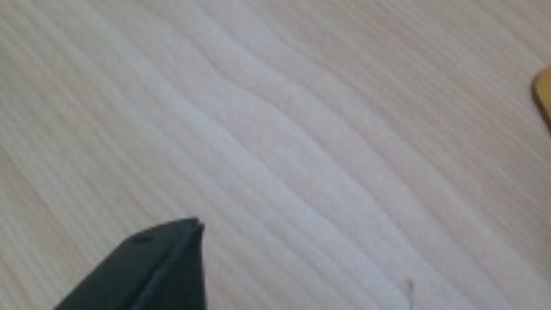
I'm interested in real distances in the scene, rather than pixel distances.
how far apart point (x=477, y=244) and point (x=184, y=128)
Straight-line distance, point (x=477, y=244) to point (x=184, y=128): 3.9 inches.
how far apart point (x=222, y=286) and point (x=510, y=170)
Straight-line distance, point (x=222, y=286) to point (x=510, y=170): 4.1 inches.
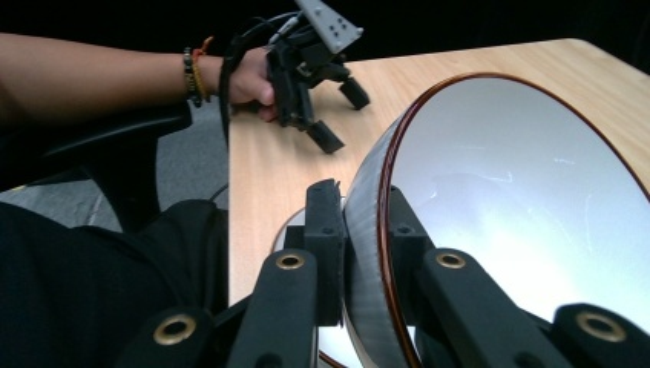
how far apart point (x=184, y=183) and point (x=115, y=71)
Straight-line distance, point (x=184, y=183) to point (x=115, y=71): 35.3 inches.
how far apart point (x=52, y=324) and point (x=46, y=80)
Straight-line distance, point (x=52, y=324) to point (x=46, y=80): 10.9 inches.
